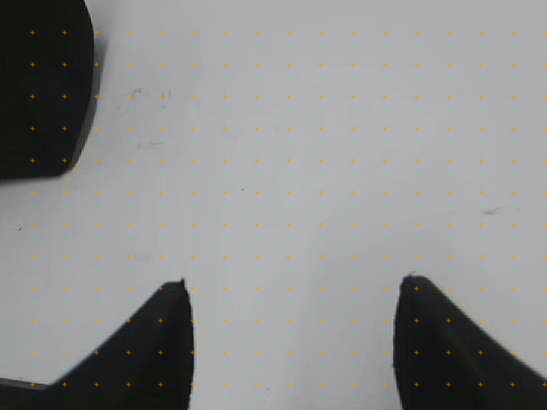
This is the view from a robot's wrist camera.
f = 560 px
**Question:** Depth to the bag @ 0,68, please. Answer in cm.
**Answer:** approximately 35.7 centimeters

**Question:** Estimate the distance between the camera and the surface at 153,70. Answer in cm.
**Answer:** approximately 48.7 centimeters

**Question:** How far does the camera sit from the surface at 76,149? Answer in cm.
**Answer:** approximately 44.8 centimeters

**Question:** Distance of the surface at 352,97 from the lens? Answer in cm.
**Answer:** approximately 45.2 centimeters

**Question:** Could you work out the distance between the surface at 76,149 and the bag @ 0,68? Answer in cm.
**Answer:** approximately 10.0 centimeters

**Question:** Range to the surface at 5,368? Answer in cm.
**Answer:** approximately 36.0 centimeters

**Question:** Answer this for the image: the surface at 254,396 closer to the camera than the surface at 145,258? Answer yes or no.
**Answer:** yes

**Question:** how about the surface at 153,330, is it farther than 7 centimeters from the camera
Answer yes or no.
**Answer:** yes

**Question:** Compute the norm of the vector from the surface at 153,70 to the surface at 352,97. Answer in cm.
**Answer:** approximately 17.1 centimeters

